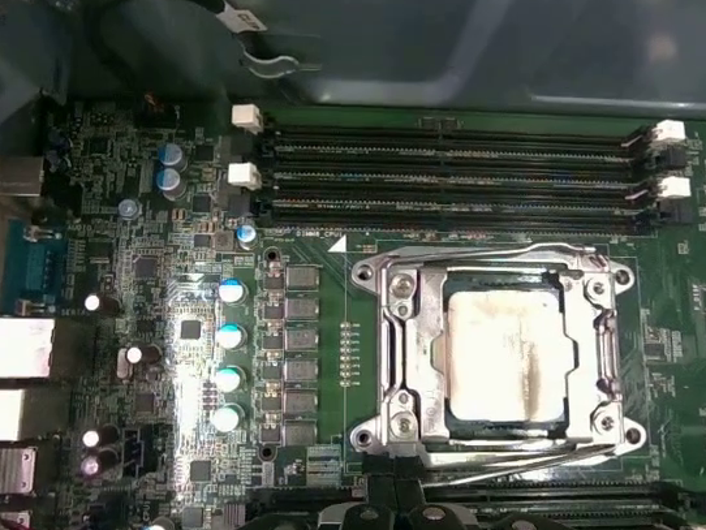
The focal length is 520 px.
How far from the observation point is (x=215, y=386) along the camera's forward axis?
0.175 meters

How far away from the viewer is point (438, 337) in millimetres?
175

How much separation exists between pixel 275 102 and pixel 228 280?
0.232 feet

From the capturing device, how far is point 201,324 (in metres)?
0.179

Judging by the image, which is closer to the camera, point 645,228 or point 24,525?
point 24,525

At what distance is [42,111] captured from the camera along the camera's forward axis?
0.189 metres

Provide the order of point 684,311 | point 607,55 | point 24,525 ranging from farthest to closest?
point 684,311, point 607,55, point 24,525

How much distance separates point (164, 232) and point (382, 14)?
10.2cm

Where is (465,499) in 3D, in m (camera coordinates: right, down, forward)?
(0.038, 0.079, 0.169)

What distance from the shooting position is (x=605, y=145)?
19.5cm

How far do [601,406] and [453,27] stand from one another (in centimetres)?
13.4

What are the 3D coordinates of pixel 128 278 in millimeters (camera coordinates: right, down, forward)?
(-78, 5, 180)

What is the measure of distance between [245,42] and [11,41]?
0.063m

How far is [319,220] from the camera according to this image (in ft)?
0.603

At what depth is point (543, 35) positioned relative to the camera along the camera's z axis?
0.157 m

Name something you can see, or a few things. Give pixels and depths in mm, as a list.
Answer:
- cpu [504, 357]: 174 mm

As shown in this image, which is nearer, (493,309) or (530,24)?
(530,24)

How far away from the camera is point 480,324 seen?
17.6 cm
